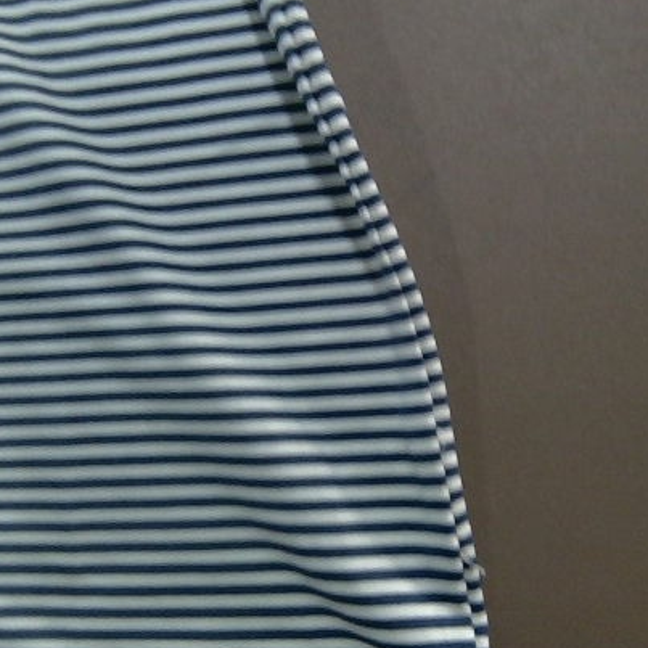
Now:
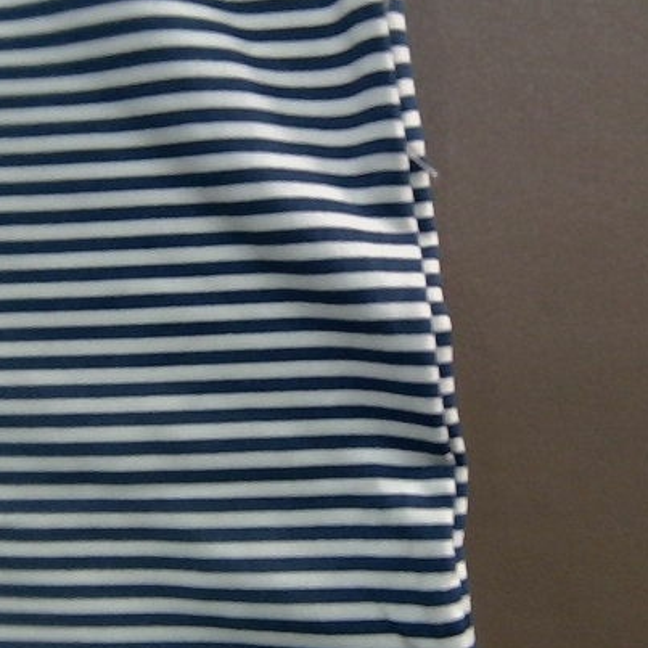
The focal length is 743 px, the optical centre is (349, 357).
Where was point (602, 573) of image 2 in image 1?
out of view
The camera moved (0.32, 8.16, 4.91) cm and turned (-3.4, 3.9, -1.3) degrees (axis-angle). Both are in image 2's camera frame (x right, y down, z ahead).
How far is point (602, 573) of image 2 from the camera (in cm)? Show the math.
In image 1: out of view, so can't triangulate
Depth by eye ~ 15.4 cm
